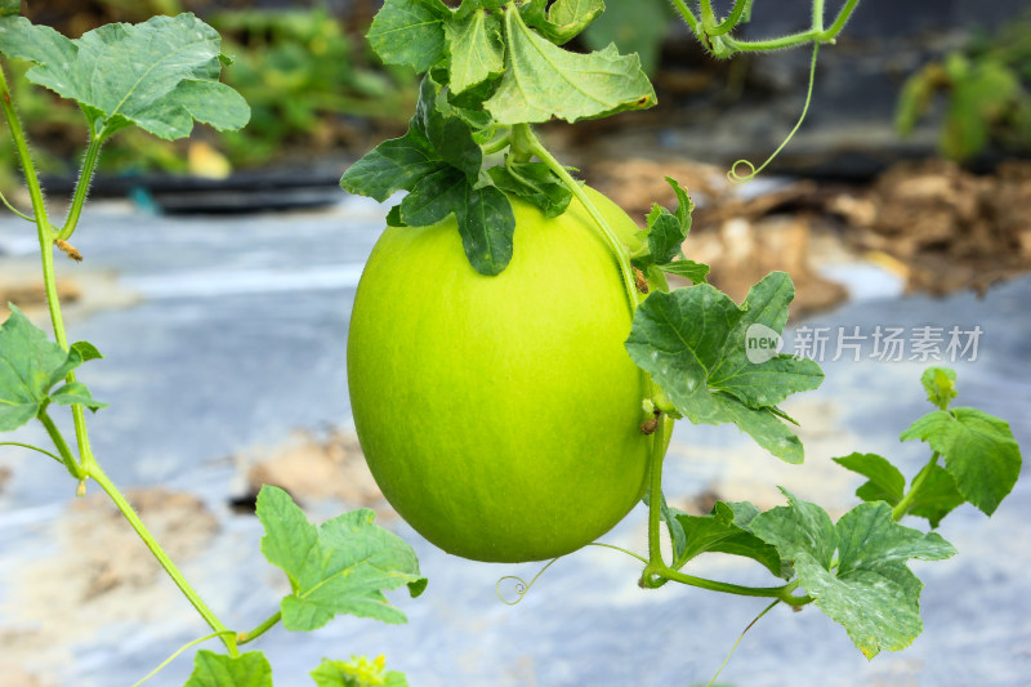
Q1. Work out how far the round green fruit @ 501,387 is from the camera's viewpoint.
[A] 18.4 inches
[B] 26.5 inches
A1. [B]

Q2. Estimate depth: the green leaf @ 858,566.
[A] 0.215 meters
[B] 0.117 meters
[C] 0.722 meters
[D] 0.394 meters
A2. [C]

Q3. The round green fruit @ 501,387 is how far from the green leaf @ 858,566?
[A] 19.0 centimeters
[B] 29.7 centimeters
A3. [A]

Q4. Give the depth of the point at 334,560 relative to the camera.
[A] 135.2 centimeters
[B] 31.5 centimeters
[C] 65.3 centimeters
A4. [C]

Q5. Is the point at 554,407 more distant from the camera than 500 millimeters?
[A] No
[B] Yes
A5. [B]

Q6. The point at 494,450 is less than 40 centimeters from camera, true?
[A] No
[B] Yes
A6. [A]

